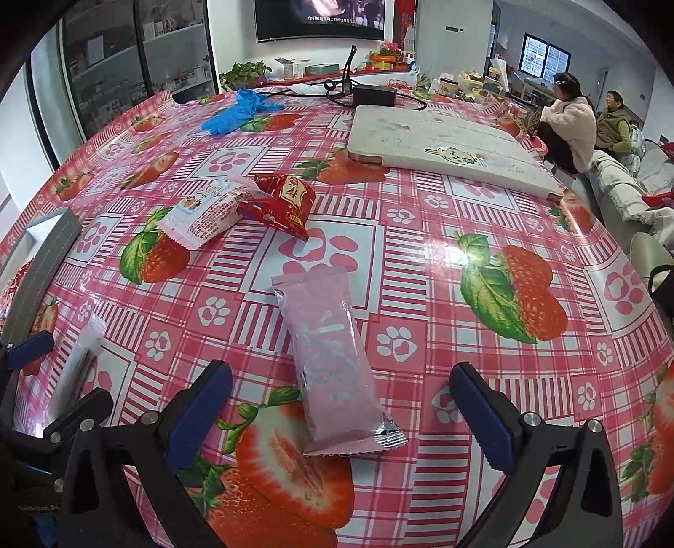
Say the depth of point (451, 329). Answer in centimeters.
12.3
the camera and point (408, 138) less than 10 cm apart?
No
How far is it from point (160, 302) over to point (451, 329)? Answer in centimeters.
16.8
